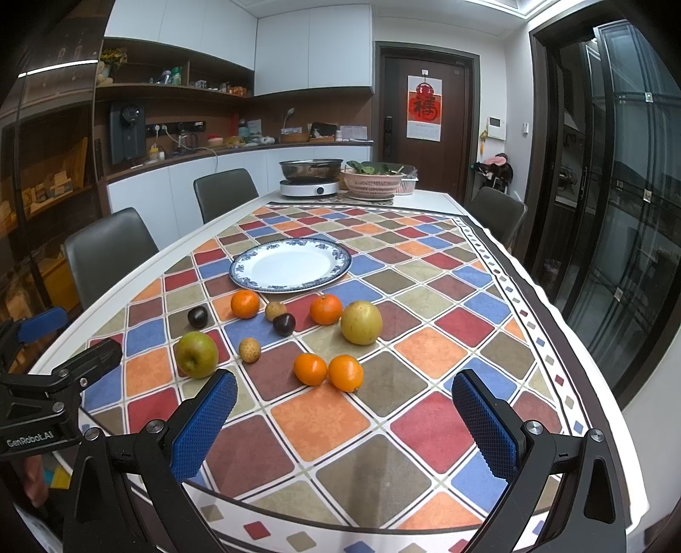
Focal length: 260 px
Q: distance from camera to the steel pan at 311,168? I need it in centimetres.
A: 89.1
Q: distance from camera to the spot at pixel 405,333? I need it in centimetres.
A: 31.8
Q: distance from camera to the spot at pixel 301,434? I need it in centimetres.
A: 20.0
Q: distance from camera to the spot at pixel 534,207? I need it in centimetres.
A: 153.4
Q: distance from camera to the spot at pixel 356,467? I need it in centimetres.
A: 17.5
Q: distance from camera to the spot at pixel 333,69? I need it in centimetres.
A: 152.2
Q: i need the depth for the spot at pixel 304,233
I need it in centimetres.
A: 62.3
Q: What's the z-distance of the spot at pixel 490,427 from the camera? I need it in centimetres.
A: 7.0
